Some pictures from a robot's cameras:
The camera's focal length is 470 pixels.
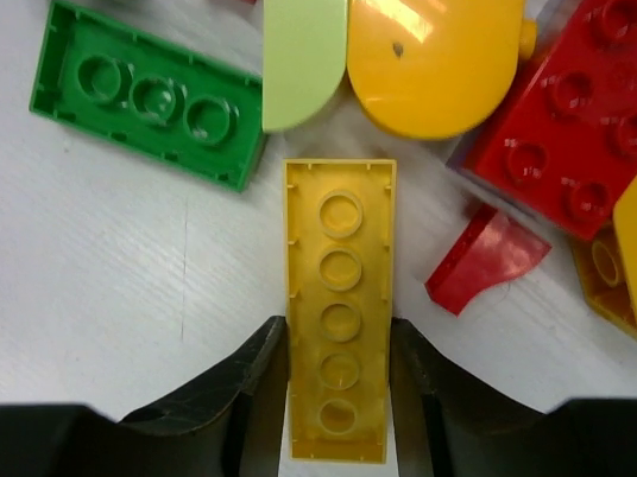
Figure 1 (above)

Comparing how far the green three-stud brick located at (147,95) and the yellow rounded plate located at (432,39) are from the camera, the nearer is the yellow rounded plate.
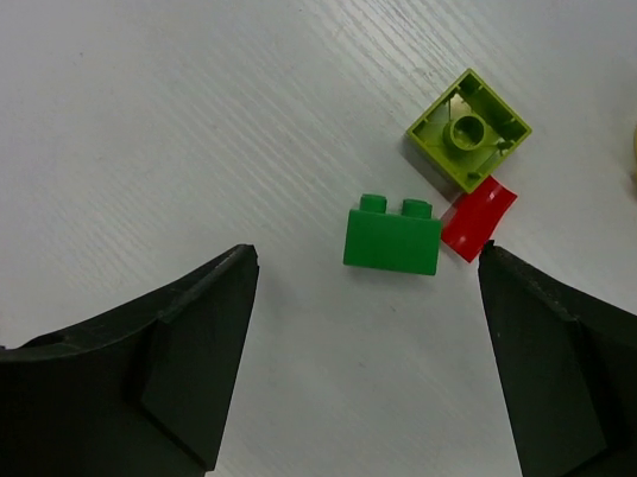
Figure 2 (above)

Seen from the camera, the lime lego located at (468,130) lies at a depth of 0.168 meters.
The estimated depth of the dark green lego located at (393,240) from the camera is 0.158 meters.
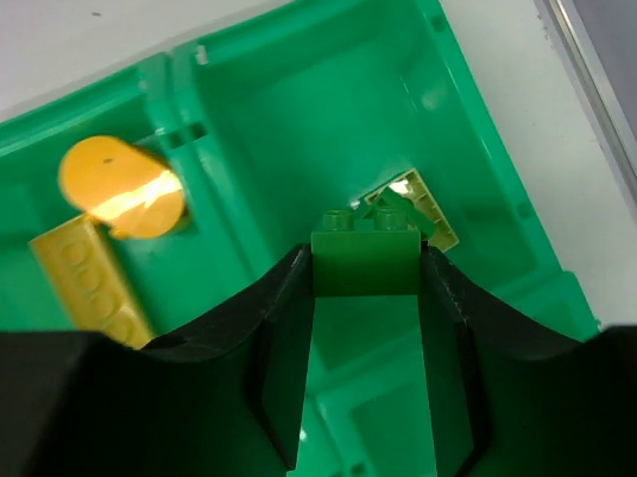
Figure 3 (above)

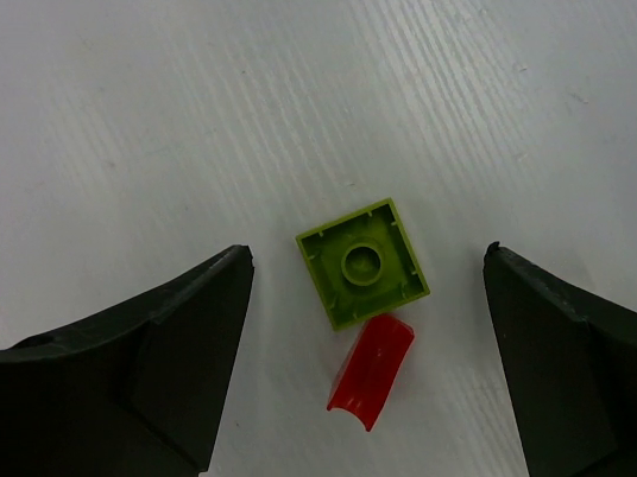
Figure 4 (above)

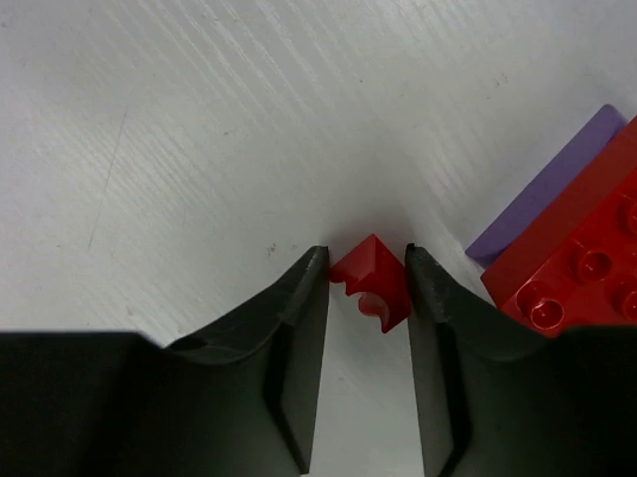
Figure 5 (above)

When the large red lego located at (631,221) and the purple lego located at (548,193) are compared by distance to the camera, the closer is the large red lego.
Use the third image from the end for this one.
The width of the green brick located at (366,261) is 0.032 meters.
